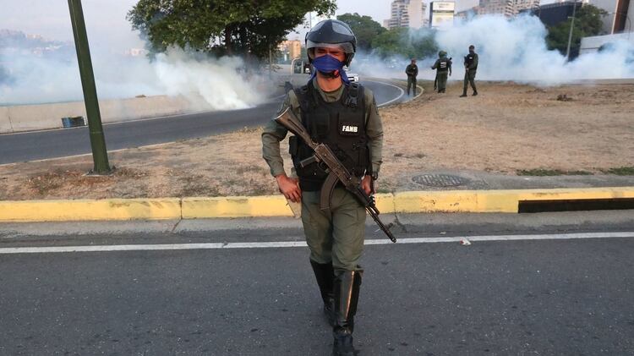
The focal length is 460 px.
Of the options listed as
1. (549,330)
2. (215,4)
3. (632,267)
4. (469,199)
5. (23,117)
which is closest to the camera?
(549,330)

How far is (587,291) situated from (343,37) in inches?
101

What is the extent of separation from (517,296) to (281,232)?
2287 millimetres

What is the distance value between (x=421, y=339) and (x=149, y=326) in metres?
1.77

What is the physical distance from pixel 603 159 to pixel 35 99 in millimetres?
22232

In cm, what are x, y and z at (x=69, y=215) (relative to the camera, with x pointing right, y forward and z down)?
(-274, 506, 41)

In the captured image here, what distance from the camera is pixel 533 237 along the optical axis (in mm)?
4383

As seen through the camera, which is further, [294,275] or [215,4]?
[215,4]

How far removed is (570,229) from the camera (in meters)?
4.57

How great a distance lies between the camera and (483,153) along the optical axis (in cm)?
739

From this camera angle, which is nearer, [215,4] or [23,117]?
[23,117]

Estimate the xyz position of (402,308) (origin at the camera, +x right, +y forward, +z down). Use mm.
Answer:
(600, 3195, 911)

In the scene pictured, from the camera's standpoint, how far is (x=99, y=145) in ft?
20.3

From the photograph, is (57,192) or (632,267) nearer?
(632,267)

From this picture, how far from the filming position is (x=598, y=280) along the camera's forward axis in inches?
138

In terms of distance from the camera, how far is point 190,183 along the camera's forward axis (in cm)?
597

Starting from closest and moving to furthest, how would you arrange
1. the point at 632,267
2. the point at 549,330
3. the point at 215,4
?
the point at 549,330 < the point at 632,267 < the point at 215,4

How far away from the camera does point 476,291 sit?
339 centimetres

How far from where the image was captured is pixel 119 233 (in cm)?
468

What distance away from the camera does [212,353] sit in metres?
2.75

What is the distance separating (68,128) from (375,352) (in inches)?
559

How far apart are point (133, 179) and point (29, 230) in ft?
5.06

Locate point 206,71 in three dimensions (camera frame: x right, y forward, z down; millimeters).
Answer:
(-4987, 20641, -4815)
